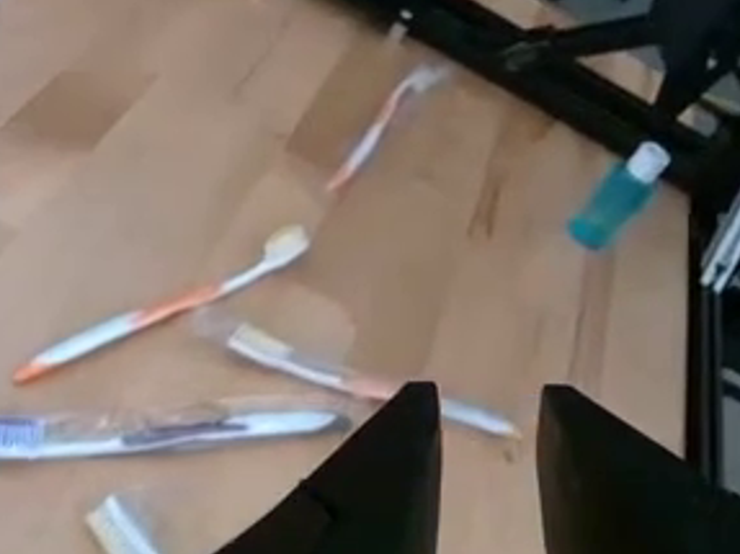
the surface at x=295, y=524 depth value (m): 0.068
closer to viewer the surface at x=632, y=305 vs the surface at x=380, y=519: surface at x=380, y=519
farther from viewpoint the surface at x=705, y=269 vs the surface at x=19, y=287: surface at x=705, y=269
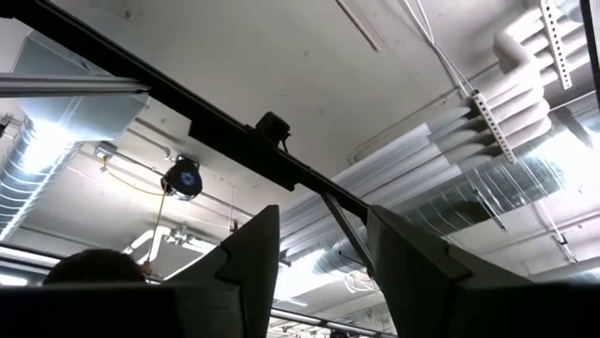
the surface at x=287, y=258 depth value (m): 2.916
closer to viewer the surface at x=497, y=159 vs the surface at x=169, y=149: surface at x=497, y=159
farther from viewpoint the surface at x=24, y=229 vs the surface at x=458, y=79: surface at x=24, y=229
